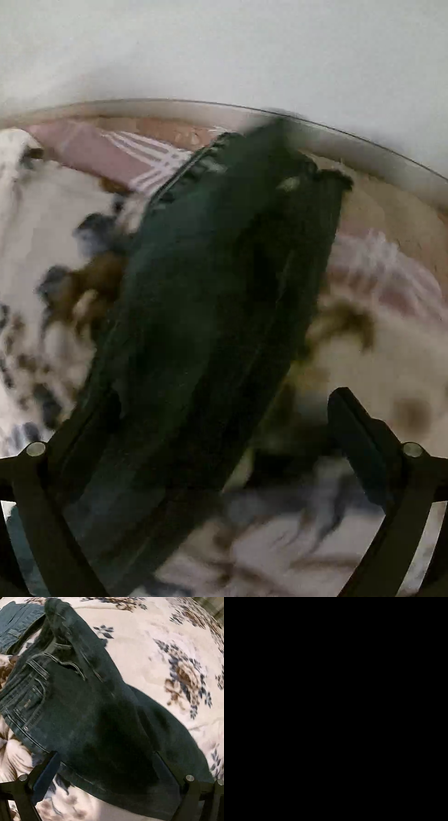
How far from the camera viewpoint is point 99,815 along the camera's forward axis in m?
0.173

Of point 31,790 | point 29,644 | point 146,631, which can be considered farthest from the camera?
point 146,631

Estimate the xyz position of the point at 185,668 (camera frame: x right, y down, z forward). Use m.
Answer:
(0.215, -0.121, 0.301)

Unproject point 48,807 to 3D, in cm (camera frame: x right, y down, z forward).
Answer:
(-12.3, 18.9, 15.7)

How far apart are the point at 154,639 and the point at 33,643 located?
1.059 feet

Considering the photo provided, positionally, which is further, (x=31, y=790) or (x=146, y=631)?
(x=146, y=631)

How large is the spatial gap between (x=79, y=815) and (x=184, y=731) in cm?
27.5

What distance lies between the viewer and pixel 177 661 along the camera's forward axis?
0.983ft

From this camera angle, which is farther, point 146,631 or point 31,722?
point 146,631

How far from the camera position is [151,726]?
0.215 m

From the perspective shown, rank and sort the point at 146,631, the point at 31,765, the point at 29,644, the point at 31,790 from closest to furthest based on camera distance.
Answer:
the point at 31,790 < the point at 31,765 < the point at 29,644 < the point at 146,631

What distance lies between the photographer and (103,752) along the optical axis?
197 millimetres

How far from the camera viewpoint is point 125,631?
28.7cm

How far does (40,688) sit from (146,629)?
334 mm

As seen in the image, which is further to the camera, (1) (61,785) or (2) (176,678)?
(2) (176,678)

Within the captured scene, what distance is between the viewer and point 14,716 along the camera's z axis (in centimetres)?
17.8

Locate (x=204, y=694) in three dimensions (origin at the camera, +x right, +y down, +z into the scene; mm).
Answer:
(283, -48, 298)

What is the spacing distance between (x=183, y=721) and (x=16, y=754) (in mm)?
366

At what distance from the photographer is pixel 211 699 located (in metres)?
0.301

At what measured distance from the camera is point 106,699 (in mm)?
210

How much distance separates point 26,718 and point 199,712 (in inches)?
15.88

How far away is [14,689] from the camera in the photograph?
189 mm

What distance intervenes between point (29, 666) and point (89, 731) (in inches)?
7.37
